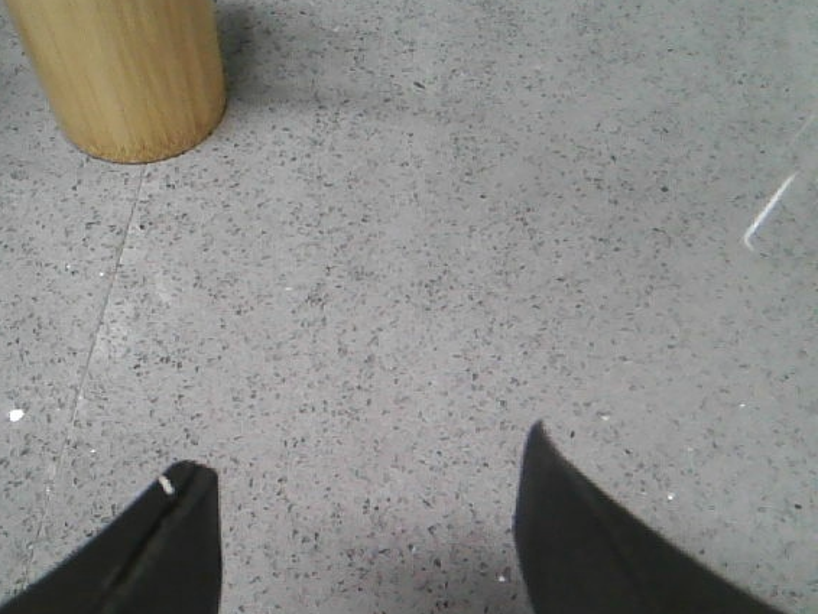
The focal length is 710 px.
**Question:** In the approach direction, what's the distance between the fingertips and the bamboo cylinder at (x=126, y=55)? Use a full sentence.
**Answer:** The gripper's remaining advance to be level with the bamboo cylinder at (x=126, y=55) is 7.7 inches.

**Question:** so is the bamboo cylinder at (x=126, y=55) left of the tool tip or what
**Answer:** Yes

